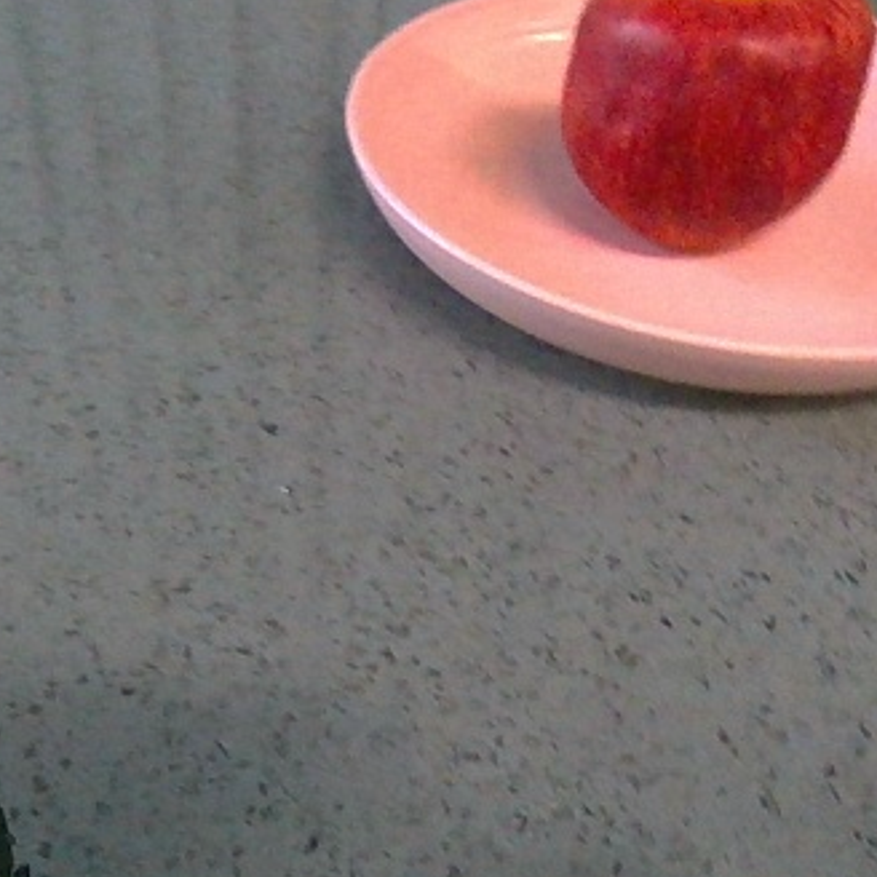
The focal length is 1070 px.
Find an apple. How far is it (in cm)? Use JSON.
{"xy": [712, 86], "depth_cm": 23.6}
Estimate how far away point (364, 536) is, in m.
0.218
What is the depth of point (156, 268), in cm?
28.0
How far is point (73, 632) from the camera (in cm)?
20.1
